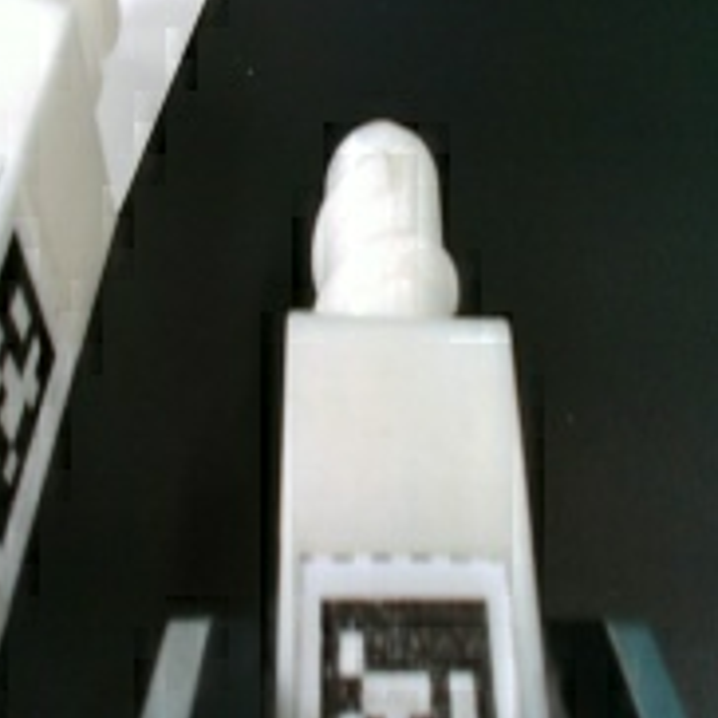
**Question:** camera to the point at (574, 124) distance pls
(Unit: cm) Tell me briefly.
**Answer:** The depth is 14.2 cm.

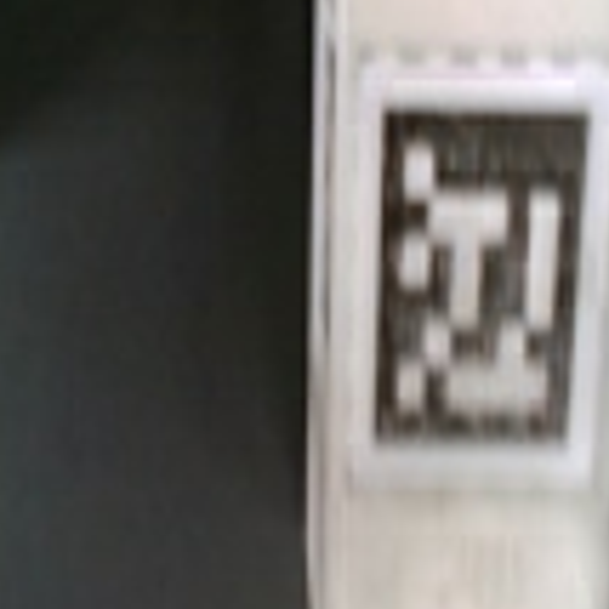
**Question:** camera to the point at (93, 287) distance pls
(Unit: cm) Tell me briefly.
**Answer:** The depth is 11.6 cm.

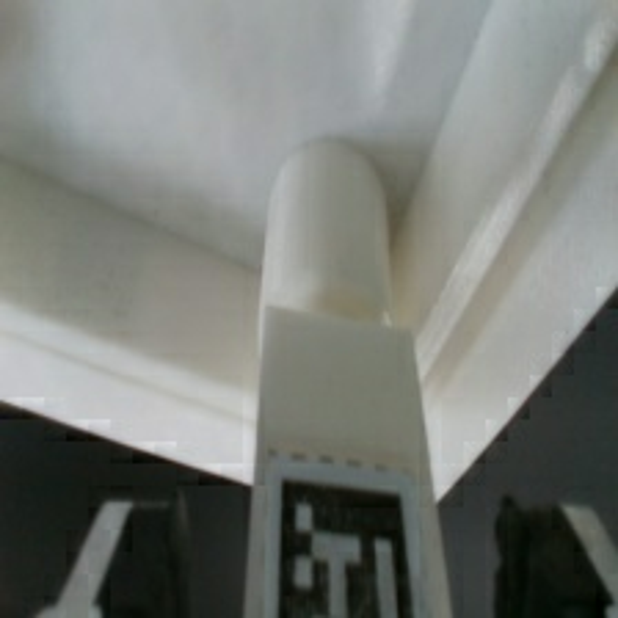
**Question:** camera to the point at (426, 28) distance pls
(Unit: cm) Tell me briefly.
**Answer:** The depth is 9.7 cm.

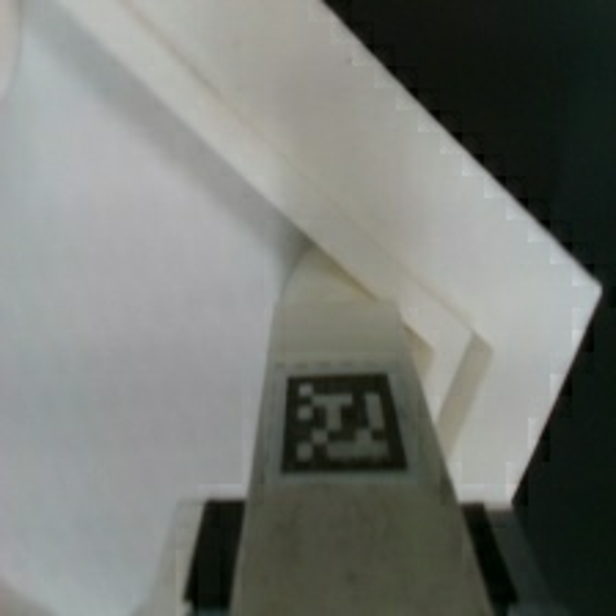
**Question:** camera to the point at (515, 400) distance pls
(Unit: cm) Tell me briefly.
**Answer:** The depth is 11.6 cm.

